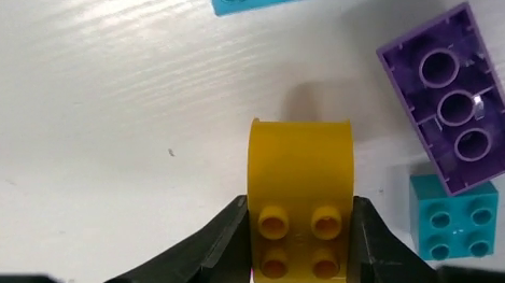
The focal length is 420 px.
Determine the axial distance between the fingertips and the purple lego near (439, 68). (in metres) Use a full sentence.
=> In the pointing direction, the distance still to close between the jaws and the purple lego near (439, 68) is 0.033 metres.
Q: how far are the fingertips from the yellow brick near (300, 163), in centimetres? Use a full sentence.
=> Measured at the fingertips, my distance to the yellow brick near (300, 163) is 2.8 centimetres.
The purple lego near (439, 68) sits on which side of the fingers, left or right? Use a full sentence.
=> For alignment with the purple lego near (439, 68), the direction of travel is right.
